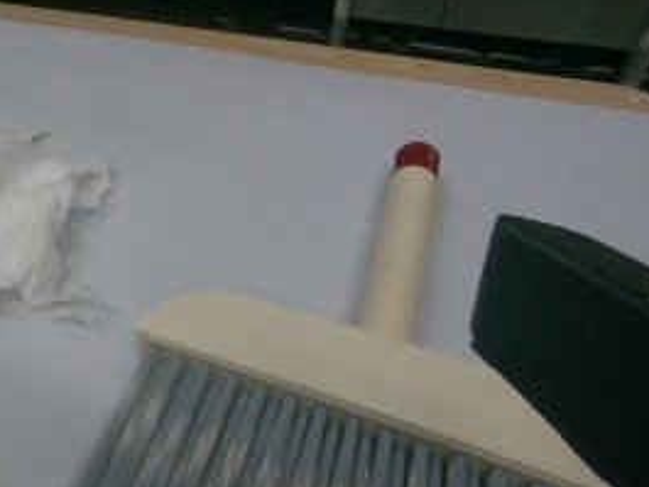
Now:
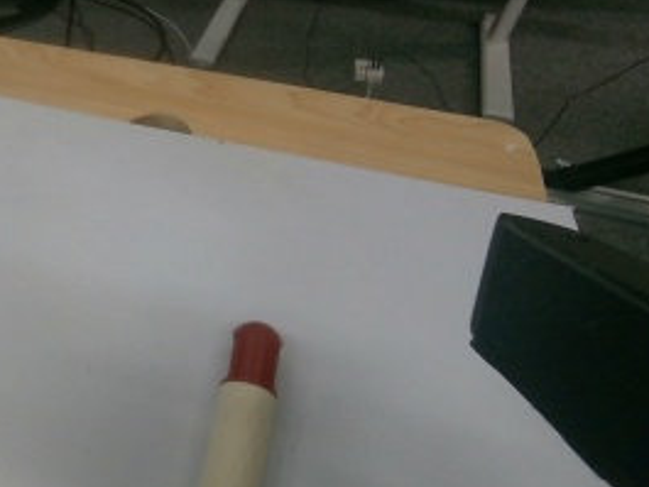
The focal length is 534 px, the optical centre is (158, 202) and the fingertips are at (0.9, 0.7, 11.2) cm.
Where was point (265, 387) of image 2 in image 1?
[431, 171]
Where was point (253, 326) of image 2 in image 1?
[414, 144]
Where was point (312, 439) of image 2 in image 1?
[472, 220]
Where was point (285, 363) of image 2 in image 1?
[441, 180]
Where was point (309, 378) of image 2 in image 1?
[464, 189]
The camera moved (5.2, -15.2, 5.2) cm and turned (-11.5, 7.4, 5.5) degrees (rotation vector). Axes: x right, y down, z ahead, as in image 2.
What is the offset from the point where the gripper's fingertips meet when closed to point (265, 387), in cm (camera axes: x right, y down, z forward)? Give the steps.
Match in image 1: (431, 171)
Lens distortion: small
With the camera's turn undone = (431, 171) rotated by (11.5, -7.4, -5.5) degrees = (348, 43)
Parallax in y = 43 - 387 = -344 px
Pixels from centre = 43 - 202 = -159 px
Depth = (focal length · move down - pixels from centre · move ahead) / parallax = (534 · (-15.2) - (-159) · 5.2) / (-344) = (-8116.8 - (-826.8)) / (-344) = -7290 / (-344) = 21.2 cm
Right of the camera = (x - centre x) · depth / focal length = (265 - 158) · 21.2 / 534 = 4.2 cm
Down from the camera = (y - centre y) · depth / focal length = (387 - 202) · 21.2 / 534 = 7.3 cm
From the fingertips = (right, down, depth) - fingertips = (4.2, 7.3, 21.2) - (0.9, 0.7, 11.2) = (3.3, 6.6, 10.0) cm
Between the fingers? no
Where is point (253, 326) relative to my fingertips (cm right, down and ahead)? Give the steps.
Match in image 1: (414, 144)
Lens distortion: small
With the camera's turn undone = (414, 144) rotated by (11.5, -7.4, -5.5) degrees = (332, 16)
Parallax in y = 16 - 326 = -310 px
Pixels from centre = 16 - 202 = -186 px
Depth = (focal length · move down - pixels from centre · move ahead) / parallax = (534 · (-15.2) - (-186) · 5.2) / (-310) = (-8116.8 - (-967.2)) / (-310) = -7149.6 / (-310) = 23.1 cm
Right of the camera = (x - centre x) · depth / focal length = (253 - 158) · 23.1 / 534 = 4.1 cm
Down from the camera = (y - centre y) · depth / focal length = (326 - 202) · 23.1 / 534 = 5.4 cm
From the fingertips = (right, down, depth) - fingertips = (4.1, 5.4, 23.1) - (0.9, 0.7, 11.2) = (3.2, 4.7, 11.9) cm
Between the fingers? no
